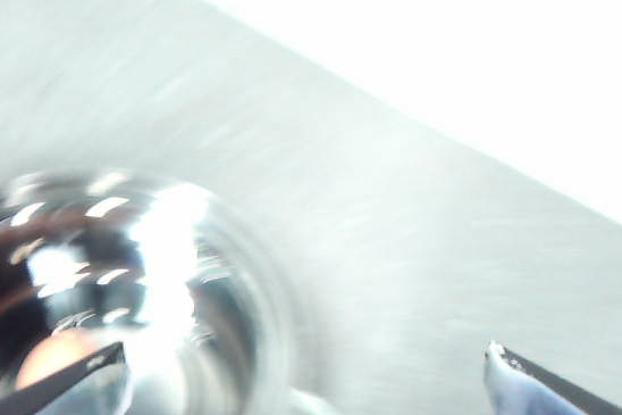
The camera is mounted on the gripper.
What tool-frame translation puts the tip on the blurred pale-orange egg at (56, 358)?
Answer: The arm brings its fingertips to the blurred pale-orange egg at (56, 358) by translating the gripper 151mm left, 96mm down and 150mm forward.
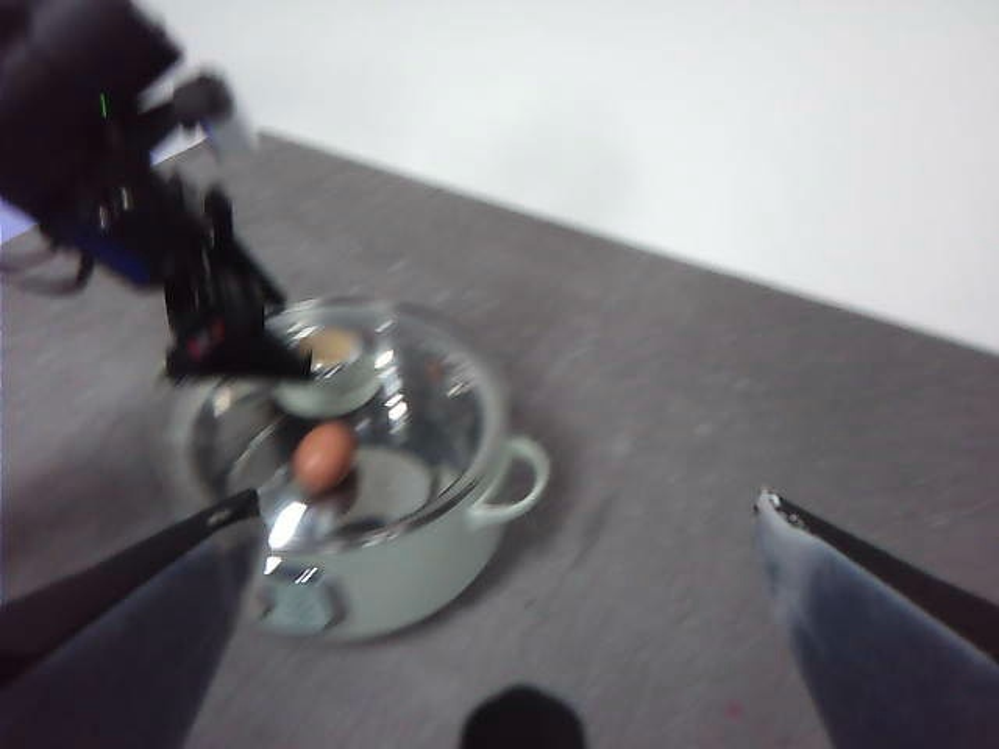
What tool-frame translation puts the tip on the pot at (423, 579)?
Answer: The arm brings its fingertips to the pot at (423, 579) by translating the gripper 58mm left, 225mm down and 271mm forward.
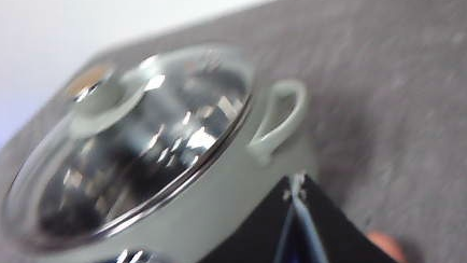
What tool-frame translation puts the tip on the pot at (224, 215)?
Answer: The arm brings its fingertips to the pot at (224, 215) by translating the gripper 49mm left, 127mm down and 169mm forward.
